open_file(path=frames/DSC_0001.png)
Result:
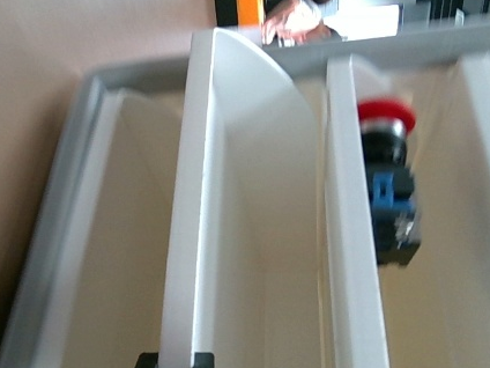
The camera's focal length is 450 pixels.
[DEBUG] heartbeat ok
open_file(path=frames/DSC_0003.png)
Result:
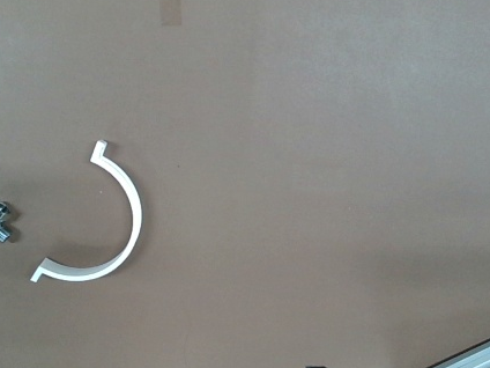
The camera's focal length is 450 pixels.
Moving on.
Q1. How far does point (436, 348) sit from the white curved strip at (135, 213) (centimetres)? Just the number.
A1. 44.0

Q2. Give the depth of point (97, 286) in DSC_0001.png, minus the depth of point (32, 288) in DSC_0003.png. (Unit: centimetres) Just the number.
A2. -32.1

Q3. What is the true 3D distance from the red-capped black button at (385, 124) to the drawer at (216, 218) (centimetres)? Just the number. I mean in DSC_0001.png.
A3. 9.3

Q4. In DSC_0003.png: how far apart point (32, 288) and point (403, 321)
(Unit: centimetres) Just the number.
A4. 48.9

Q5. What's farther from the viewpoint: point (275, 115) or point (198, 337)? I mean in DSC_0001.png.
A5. point (275, 115)

